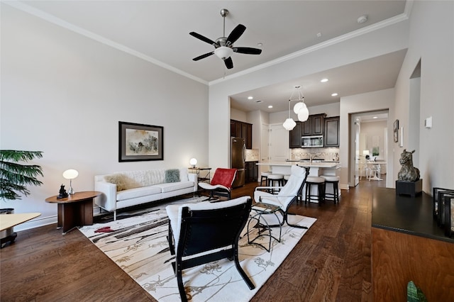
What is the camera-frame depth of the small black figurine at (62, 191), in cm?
316.4
